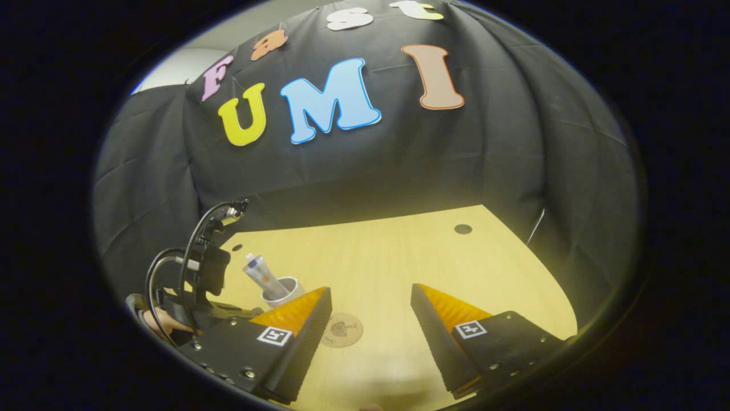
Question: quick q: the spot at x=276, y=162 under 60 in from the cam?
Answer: yes

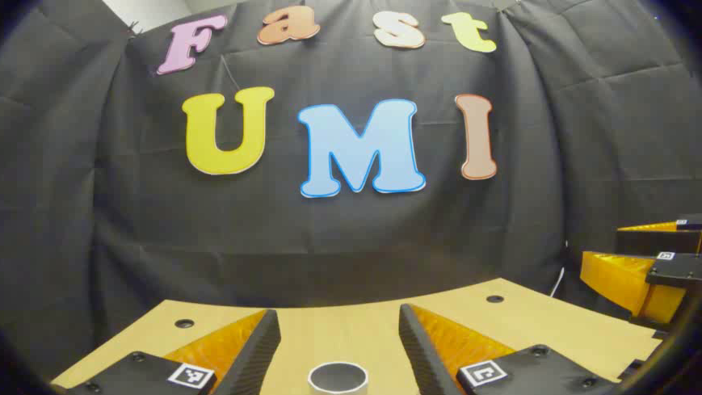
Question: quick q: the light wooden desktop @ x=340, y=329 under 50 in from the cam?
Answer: yes

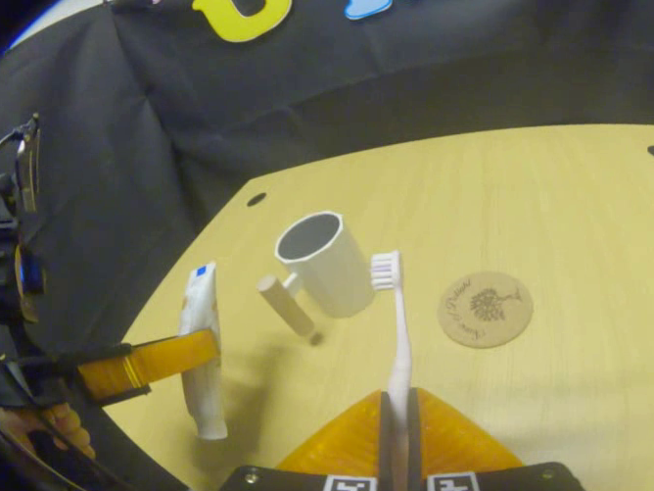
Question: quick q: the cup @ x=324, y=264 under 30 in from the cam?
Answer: yes

